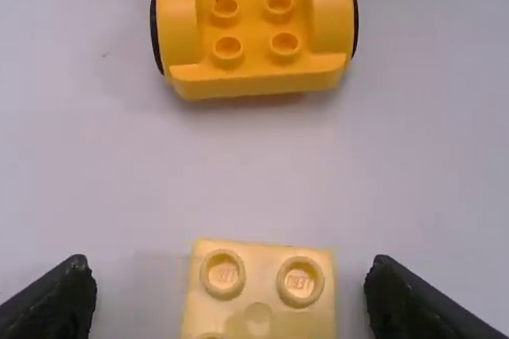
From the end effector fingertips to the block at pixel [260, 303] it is 1.4 cm.
